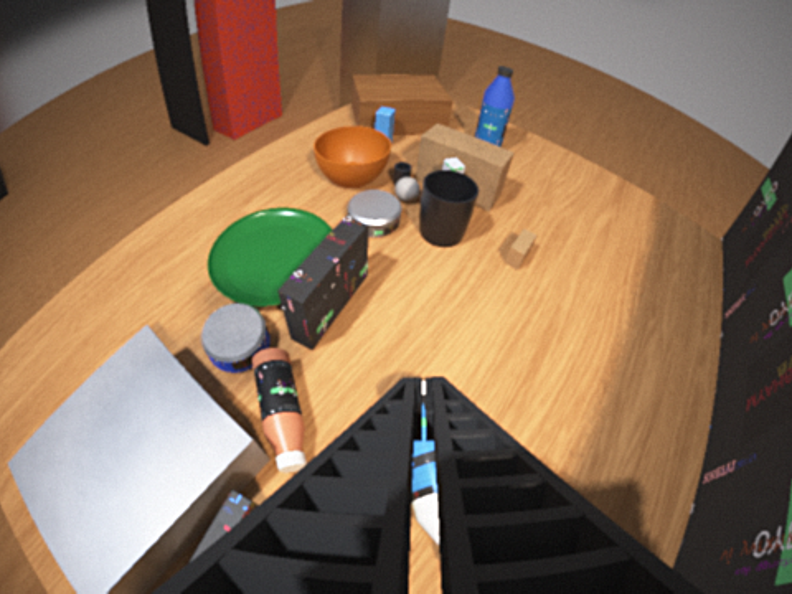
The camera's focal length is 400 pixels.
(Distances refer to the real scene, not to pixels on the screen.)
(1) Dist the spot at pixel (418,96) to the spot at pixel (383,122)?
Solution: ~10.8 centimeters
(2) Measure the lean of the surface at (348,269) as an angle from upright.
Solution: ~0°
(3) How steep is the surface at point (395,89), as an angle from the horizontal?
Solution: ~0°
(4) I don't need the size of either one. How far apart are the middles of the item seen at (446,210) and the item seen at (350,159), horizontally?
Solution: ~21.1 centimeters
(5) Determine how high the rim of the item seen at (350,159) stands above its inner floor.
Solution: ~6.5 centimeters
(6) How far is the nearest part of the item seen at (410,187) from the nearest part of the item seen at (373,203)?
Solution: ~1.8 centimeters
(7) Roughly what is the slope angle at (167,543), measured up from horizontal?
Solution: ~90°
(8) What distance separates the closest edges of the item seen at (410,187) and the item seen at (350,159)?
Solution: ~3.5 centimeters
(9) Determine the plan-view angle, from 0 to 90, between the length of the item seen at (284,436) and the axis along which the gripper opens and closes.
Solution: ~71°
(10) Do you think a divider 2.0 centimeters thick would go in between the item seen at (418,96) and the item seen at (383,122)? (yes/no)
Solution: No
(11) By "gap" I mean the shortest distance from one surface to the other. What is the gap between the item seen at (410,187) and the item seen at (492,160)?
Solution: ~3.7 centimeters
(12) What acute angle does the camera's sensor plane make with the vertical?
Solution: ~52°
